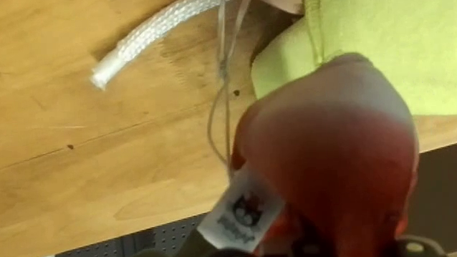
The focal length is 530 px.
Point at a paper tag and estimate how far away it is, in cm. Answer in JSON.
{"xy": [237, 222], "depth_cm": 15.2}
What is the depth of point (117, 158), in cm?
47.6
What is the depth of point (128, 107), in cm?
42.8
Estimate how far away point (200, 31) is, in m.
0.375
